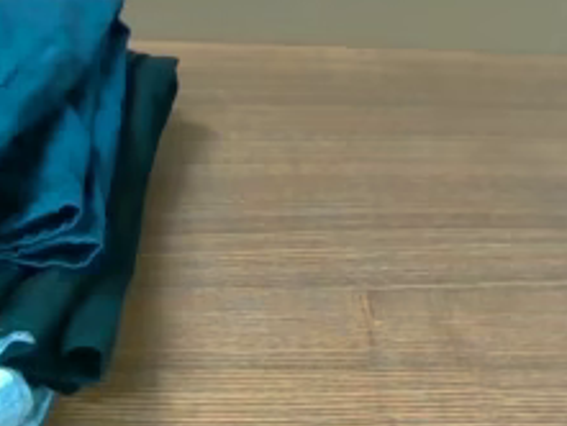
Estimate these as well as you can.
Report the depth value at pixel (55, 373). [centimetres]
Roughly 28.4 cm.
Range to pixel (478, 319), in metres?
Roughly 0.378 m.
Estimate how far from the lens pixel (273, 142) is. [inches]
Roughly 19.5 in.
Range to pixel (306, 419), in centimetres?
Roughly 32.5 cm.
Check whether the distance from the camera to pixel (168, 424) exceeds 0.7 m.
No.
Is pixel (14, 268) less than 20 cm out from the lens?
No.
